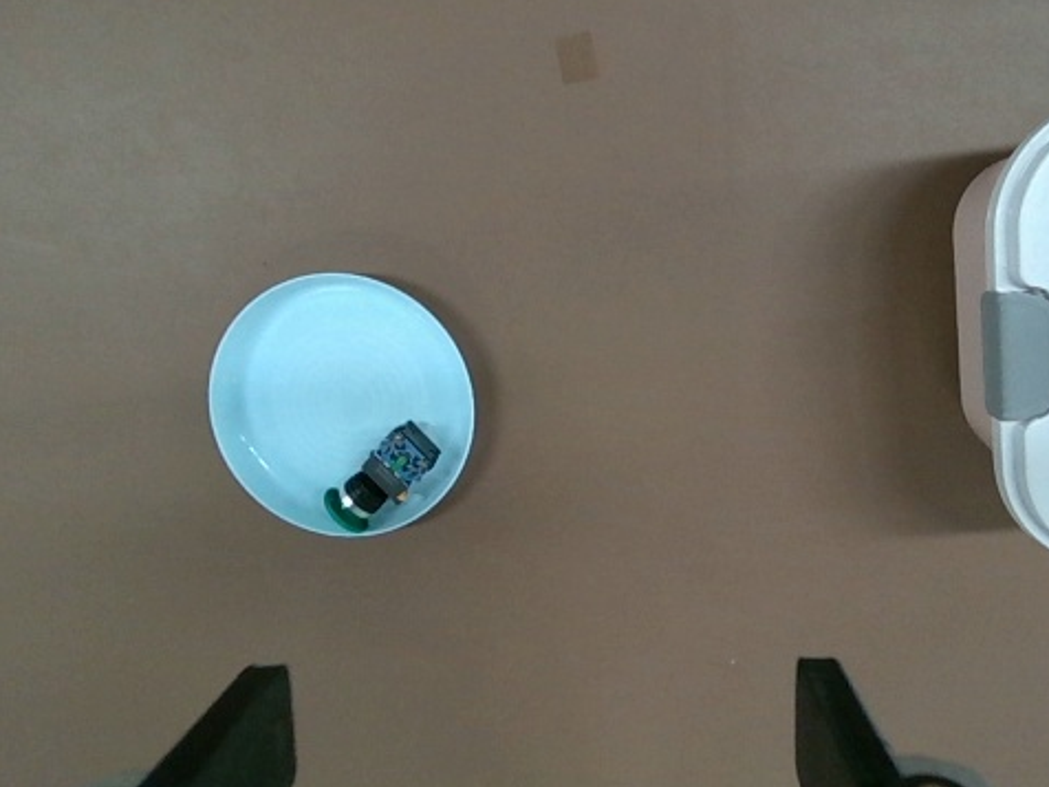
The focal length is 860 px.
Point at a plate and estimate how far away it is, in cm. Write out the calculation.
Location: (311, 367)
Edges: (210, 405), (474, 405)
Apparent span = 474 - 210 = 264 px
True span ~ 18.6 cm
Depth = focal length * true span / apparent span = 860 * 18.6 / 264 = 60.6 cm
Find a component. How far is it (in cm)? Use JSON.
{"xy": [391, 472], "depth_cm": 57.1}
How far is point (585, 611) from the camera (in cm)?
61.5
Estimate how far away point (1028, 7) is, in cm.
52.8
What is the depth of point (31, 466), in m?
0.621
